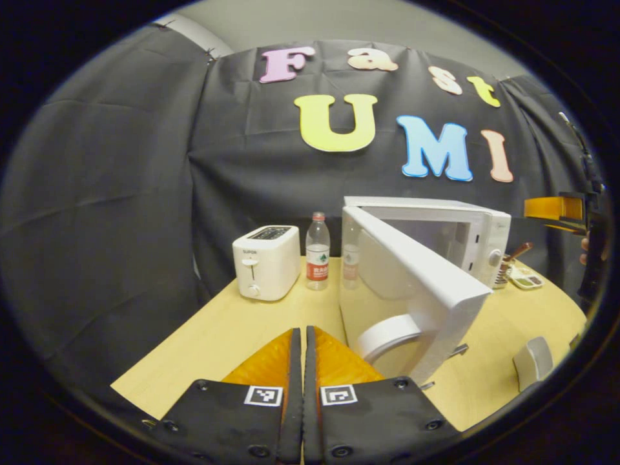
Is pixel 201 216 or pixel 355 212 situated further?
pixel 201 216

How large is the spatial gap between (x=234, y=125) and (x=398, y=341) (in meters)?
0.992

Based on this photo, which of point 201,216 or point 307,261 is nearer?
point 307,261

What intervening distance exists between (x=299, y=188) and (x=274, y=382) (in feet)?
2.615

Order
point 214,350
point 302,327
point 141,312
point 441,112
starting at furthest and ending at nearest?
point 441,112, point 141,312, point 302,327, point 214,350

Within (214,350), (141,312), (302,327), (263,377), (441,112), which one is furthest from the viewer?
(441,112)

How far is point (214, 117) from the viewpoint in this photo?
763 millimetres

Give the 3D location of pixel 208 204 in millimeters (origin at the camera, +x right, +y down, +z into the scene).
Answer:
(-457, -146, 845)

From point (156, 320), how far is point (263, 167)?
0.850m

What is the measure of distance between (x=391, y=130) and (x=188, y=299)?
4.097 ft

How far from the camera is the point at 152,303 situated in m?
0.591

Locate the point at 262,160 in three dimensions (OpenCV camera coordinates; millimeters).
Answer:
(-194, -341, 796)

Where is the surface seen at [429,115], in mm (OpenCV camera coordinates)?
(567, -623, 696)

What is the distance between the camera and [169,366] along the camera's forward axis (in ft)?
0.789

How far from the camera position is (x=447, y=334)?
91 mm

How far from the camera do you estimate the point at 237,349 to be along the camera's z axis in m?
0.330

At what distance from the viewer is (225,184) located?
823 millimetres

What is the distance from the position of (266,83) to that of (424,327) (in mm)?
1136

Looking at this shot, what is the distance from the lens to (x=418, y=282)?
120mm

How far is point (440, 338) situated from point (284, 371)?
95 millimetres

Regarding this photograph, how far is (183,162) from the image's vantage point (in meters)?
0.769

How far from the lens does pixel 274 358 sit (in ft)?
0.320
